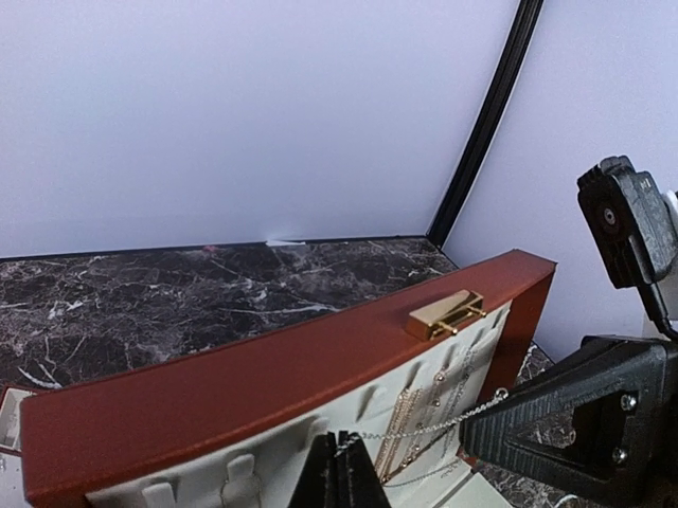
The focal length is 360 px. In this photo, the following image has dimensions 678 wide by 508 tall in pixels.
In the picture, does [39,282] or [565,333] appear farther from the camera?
[565,333]

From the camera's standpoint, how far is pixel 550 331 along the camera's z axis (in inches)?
21.46

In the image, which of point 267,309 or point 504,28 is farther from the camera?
point 504,28

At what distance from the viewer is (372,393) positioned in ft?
0.36

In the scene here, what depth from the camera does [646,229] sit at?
0.10 meters

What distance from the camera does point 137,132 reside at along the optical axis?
1.209 ft

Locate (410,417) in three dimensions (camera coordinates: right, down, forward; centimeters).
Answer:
(3.5, 7.0, 14.4)

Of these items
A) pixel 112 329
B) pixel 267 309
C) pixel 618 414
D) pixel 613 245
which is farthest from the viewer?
pixel 267 309

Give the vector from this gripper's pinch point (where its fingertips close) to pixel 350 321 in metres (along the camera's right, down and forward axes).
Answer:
(0.004, -0.035, 0.013)

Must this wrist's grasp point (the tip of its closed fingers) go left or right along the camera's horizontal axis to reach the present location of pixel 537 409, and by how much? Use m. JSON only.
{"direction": "right", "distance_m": 0.071}

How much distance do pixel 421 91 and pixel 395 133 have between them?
0.08 metres

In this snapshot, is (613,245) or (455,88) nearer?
(613,245)

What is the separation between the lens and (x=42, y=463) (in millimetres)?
45

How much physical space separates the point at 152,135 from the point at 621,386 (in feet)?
1.52

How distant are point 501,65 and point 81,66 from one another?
654 millimetres

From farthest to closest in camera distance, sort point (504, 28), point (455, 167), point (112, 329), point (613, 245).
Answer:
point (455, 167), point (504, 28), point (112, 329), point (613, 245)

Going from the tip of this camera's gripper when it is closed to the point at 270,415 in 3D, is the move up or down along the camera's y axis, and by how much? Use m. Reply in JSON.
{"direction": "up", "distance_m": 0.021}

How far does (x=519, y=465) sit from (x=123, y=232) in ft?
1.58

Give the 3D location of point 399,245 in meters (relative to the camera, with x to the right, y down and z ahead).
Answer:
(0.124, -0.018, 0.633)

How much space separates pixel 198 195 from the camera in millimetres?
457

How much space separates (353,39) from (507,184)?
0.38 m

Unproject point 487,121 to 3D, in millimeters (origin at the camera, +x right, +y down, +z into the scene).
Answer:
(295, -250, 603)

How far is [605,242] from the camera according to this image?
0.13m

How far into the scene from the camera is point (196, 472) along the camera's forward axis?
7.2 cm

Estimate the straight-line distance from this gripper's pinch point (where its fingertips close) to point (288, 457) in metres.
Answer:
0.01

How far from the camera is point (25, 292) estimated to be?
1.012 feet

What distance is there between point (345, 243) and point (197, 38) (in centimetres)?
37.6
